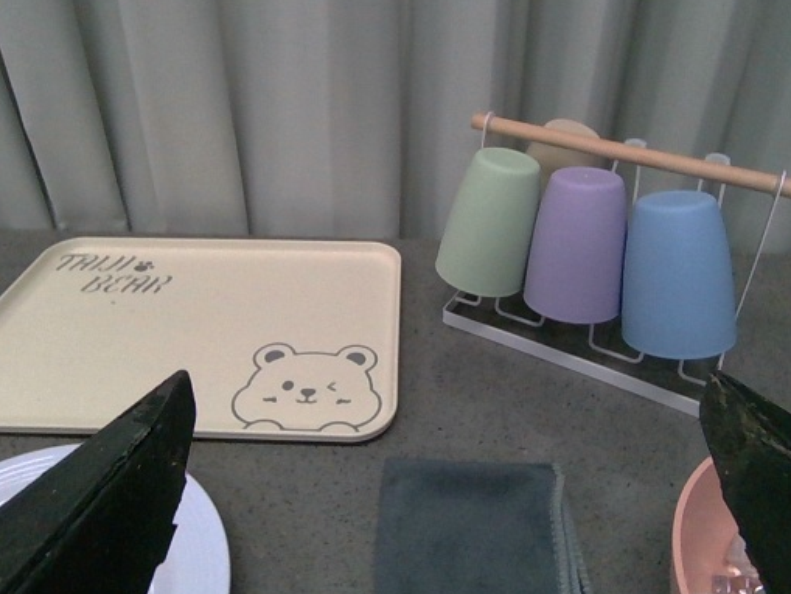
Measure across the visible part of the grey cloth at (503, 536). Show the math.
Actual span ≈ 12.2 cm
Edges: (376, 536), (575, 536)
Apparent span = 575 − 376 = 199 px
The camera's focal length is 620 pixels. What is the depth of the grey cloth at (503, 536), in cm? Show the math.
Distance = focal length × actual span / apparent span = 620 × 12.2 / 199 = 38.0 cm
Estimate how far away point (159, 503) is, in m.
0.087
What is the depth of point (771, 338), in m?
0.565
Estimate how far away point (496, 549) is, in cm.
37.2
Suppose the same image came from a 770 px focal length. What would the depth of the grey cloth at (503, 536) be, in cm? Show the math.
Distance = focal length × actual span / apparent span = 770 × 12.2 / 199 = 47.2 cm
